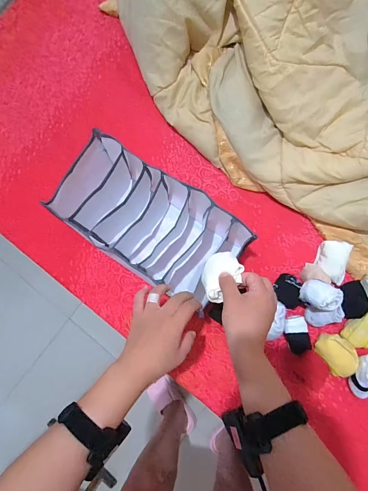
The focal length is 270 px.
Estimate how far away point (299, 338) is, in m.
0.50
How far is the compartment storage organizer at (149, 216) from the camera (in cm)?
54.7
